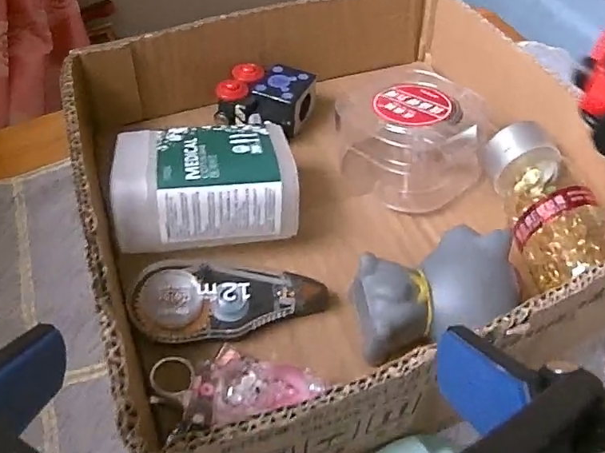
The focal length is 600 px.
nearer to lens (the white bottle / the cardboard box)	the white bottle
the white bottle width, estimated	3 in
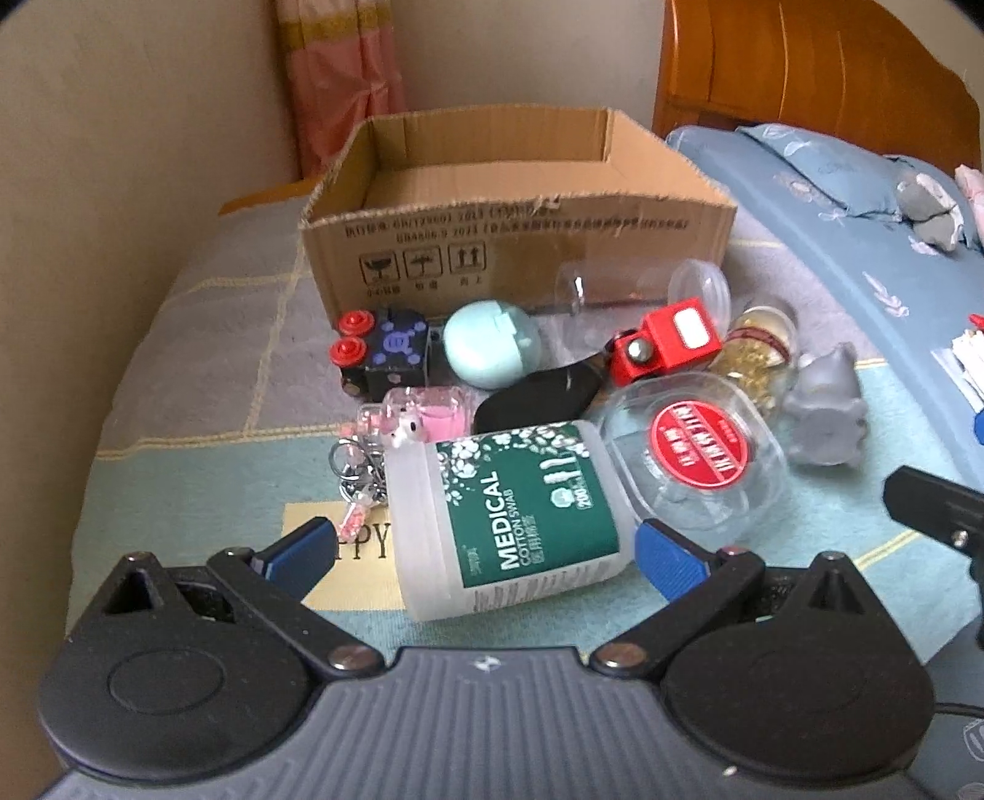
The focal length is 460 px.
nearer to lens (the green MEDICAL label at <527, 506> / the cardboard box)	the green MEDICAL label
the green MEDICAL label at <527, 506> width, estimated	2 in
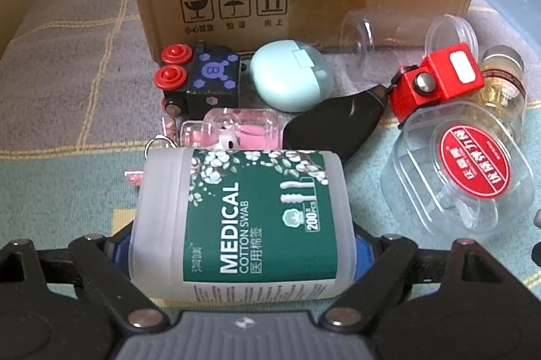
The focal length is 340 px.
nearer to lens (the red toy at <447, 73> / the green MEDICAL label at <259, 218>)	the green MEDICAL label
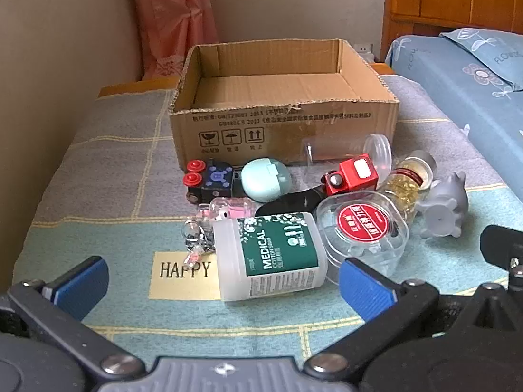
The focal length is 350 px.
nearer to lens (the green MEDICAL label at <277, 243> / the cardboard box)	the green MEDICAL label
